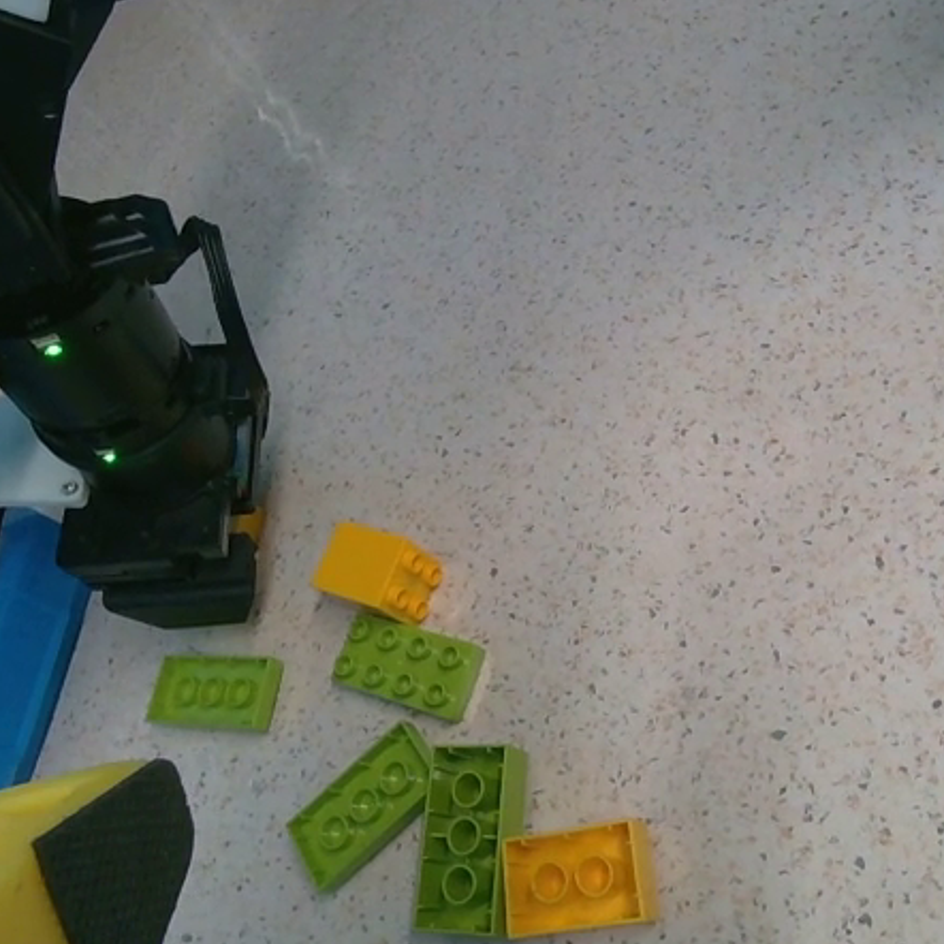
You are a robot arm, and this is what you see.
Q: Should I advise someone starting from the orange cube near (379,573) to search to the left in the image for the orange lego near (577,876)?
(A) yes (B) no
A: B
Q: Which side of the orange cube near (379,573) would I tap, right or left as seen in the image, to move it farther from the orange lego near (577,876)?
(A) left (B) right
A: B
